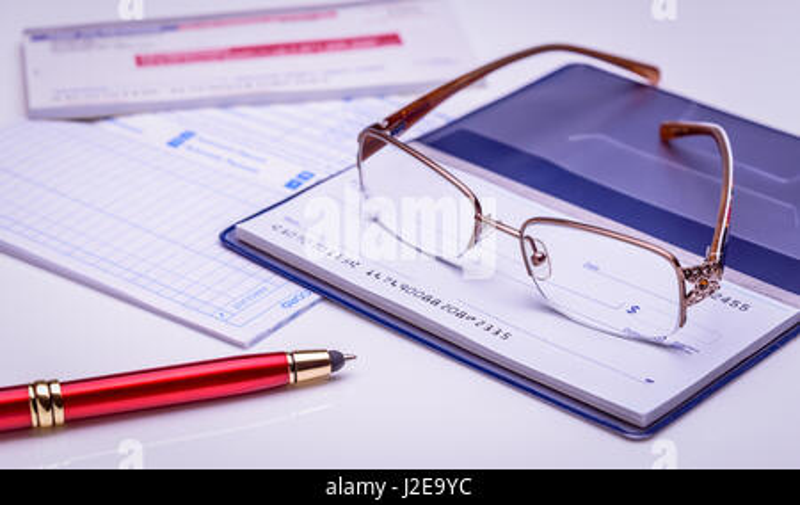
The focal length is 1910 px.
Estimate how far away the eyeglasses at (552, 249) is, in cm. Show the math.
Edge pixels: (359, 188), (734, 188)
Physical size ≈ 11.5 cm
Size in the image = 734 − 359 = 375 px
Depth = focal length × physical size / size in the image = 1910 × 11.5 / 375 = 58.6 cm
